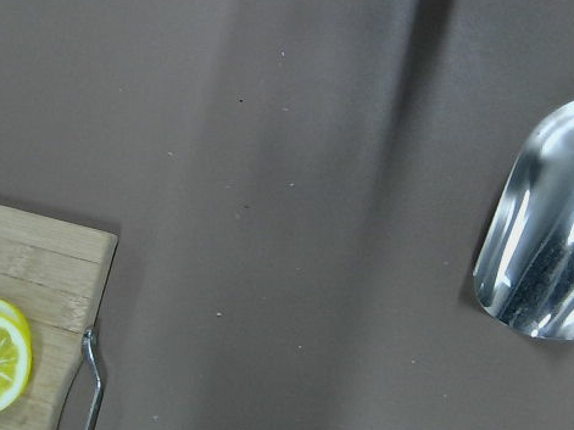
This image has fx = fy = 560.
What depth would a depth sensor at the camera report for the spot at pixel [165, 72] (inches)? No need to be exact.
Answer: 15 inches
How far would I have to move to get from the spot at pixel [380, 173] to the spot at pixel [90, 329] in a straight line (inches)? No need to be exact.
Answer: 8 inches
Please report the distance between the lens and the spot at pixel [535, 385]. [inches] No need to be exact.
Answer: 14 inches
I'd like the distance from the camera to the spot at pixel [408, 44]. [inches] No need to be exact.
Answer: 15 inches
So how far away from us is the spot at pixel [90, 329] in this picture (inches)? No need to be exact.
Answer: 14 inches
